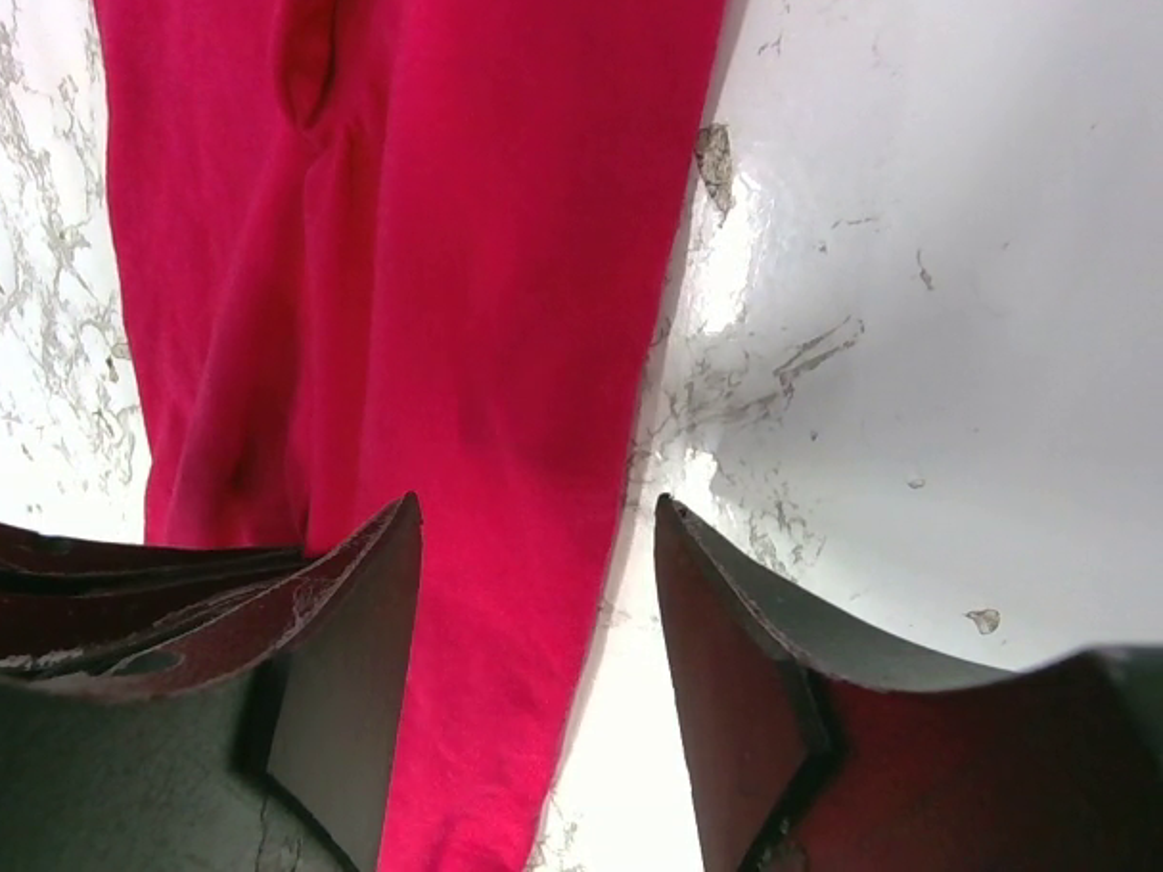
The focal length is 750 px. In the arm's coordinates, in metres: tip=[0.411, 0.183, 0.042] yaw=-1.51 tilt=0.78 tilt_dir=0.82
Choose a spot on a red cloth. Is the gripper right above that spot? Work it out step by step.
Red cloth: at (399, 167)
Going straight down, the gripper lands at: (598, 477)
Gap right in the picture ~ -0.045 m
Gap up in the picture ~ 0.066 m
Picture right, in the arm's axes = (cos(yaw), sin(yaw)) = (cos(-1.51), sin(-1.51)) = (0.061, -0.998)
Picture up, in the arm's axes = (-sin(yaw), cos(yaw)) = (0.998, 0.061)
Move = gap right * picture right + gap up * picture up = -0.045 * (0.061, -0.998) + 0.066 * (0.998, 0.061) = (0.063, 0.049) m
Goal = tip + move = (0.411, 0.183) + (0.063, 0.049) = (0.474, 0.232) m
Distance to move = sqrt(0.063**2 + 0.049**2) = 0.080 m
Lined up (within 0.02 m)? 0.080 >= 0.02, so no
